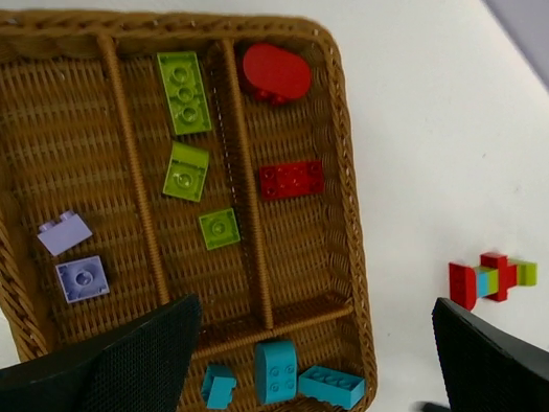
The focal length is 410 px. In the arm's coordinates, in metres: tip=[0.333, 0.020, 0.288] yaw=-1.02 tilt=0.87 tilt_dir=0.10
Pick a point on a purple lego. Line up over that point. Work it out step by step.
Purple lego: pixel (83, 277)
Where the gripper would land: (195, 240)
Gap right in the image ≈ -0.092 m
Gap up in the image ≈ -0.026 m
Image right, in the arm's axes = (cos(yaw), sin(yaw)) = (cos(-1.02), sin(-1.02)) = (0.523, -0.852)
Image up, in the arm's axes = (-sin(yaw), cos(yaw)) = (0.852, 0.523)
Move = gap right × image right + gap up × image up = -0.092 × (0.523, -0.852) + (-0.026) × (0.852, 0.523) = (-0.070, 0.065) m
Target = tip + move = (0.333, 0.020) + (-0.070, 0.065) = (0.263, 0.085) m
Distance to move = √((-0.070)² + 0.065²) = 0.096 m
Lined up already (within 0.02 m)? 0.096 ≥ 0.02, so no
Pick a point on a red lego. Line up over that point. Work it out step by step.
Red lego: pixel (298, 178)
Where the gripper would land: (195, 240)
Gap right in the image ≈ 0.097 m
Gap up in the image ≈ 0.060 m
Image right, in the arm's axes = (cos(yaw), sin(yaw)) = (cos(-1.02), sin(-1.02)) = (0.523, -0.852)
Image up, in the arm's axes = (-sin(yaw), cos(yaw)) = (0.852, 0.523)
Move = gap right × image right + gap up × image up = 0.097 × (0.523, -0.852) + 0.060 × (0.852, 0.523) = (0.102, -0.051) m
Target = tip + move = (0.333, 0.020) + (0.102, -0.051) = (0.435, -0.031) m
Distance to move = √(0.102² + (-0.051)²) = 0.114 m
Lined up already (within 0.02 m)? 0.114 ≥ 0.02, so no
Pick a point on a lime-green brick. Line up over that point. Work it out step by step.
Lime-green brick: pixel (220, 225)
Where the gripper would land: (195, 240)
Gap right in the image ≈ 0.020 m
Gap up in the image ≈ 0.015 m
Image right, in the arm's axes = (cos(yaw), sin(yaw)) = (cos(-1.02), sin(-1.02)) = (0.523, -0.852)
Image up, in the arm's axes = (-sin(yaw), cos(yaw)) = (0.852, 0.523)
Move = gap right × image right + gap up × image up = 0.020 × (0.523, -0.852) + 0.015 × (0.852, 0.523) = (0.023, -0.009) m
Target = tip + move = (0.333, 0.020) + (0.023, -0.009) = (0.356, 0.011) m
Distance to move = √(0.023² + (-0.009)²) = 0.025 m
Lined up already (within 0.02 m)? 0.025 ≥ 0.02, so no
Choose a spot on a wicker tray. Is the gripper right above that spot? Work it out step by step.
Wicker tray: pixel (85, 136)
Where the gripper would land: (195, 240)
Gap right in the image ≈ -0.086 m
Gap up in the image ≈ 0.089 m
Image right, in the arm's axes = (cos(yaw), sin(yaw)) = (cos(-1.02), sin(-1.02)) = (0.523, -0.852)
Image up, in the arm's axes = (-sin(yaw), cos(yaw)) = (0.852, 0.523)
Move = gap right × image right + gap up × image up = -0.086 × (0.523, -0.852) + 0.089 × (0.852, 0.523) = (0.031, 0.120) m
Target = tip + move = (0.333, 0.020) + (0.031, 0.120) = (0.364, 0.140) m
Distance to move = √(0.031² + 0.120²) = 0.124 m
Lined up (within 0.02 m)? 0.124 ≥ 0.02, so no
